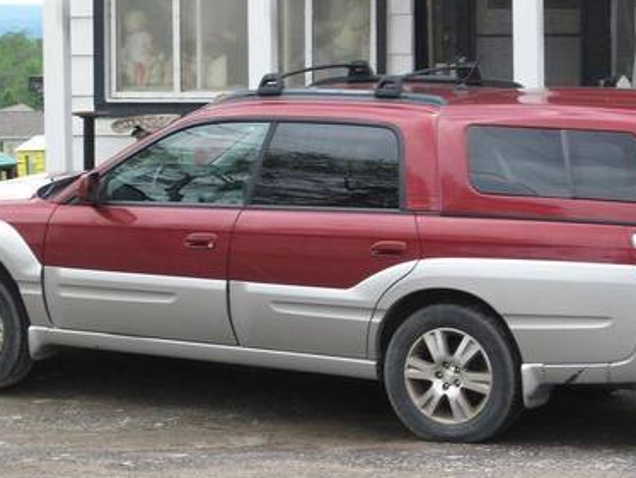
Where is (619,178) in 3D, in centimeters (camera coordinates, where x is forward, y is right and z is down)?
(911, 139, -28)

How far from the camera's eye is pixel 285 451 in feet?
31.1

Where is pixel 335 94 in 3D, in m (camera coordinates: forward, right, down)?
(10.12, 0.09, -0.73)

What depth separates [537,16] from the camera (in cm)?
1243

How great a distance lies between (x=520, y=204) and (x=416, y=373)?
95 cm

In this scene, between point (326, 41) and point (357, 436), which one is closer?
point (357, 436)

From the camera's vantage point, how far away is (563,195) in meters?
9.22

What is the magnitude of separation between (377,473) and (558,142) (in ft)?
5.90

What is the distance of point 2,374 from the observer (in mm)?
10787

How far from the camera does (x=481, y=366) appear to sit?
9331mm

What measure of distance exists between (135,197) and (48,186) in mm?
671

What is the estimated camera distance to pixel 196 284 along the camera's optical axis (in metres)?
10.0

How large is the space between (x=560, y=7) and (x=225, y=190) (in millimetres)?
5820

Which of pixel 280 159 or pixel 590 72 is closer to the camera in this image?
pixel 280 159

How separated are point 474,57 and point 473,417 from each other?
21.4ft

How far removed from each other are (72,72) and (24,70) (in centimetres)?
3215

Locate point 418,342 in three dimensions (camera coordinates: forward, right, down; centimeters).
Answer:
(942, 48, 49)

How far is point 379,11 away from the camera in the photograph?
1530cm

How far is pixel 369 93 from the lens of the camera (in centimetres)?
1008

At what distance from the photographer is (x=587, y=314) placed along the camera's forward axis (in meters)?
9.03
